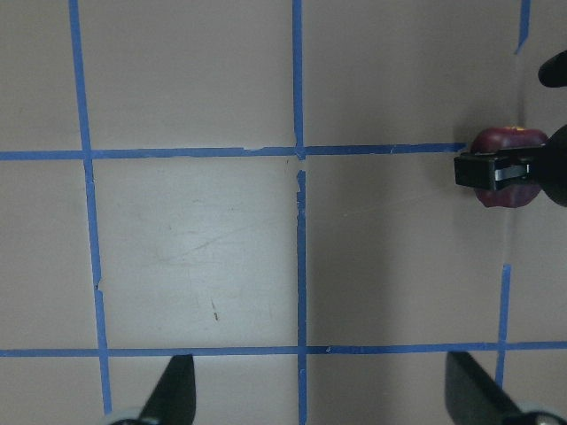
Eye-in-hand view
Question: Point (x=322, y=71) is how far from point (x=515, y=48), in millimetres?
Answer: Looks like 210 millimetres.

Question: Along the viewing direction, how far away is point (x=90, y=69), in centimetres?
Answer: I'd say 44.8 centimetres.

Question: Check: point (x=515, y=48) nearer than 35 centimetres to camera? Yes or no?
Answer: no

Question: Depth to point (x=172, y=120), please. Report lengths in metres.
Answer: I'd say 0.457 metres.

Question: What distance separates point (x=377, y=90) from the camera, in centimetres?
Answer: Depth: 45.2 centimetres.

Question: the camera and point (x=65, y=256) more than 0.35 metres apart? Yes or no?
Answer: yes

